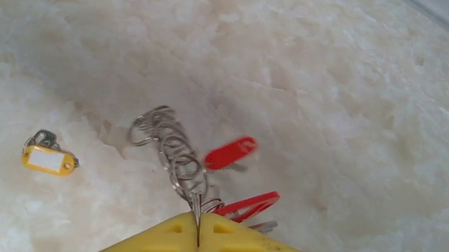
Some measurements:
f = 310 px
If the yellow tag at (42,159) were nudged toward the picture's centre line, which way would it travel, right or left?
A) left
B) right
B)
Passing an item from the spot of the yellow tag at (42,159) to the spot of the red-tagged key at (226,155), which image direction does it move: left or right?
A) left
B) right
B)
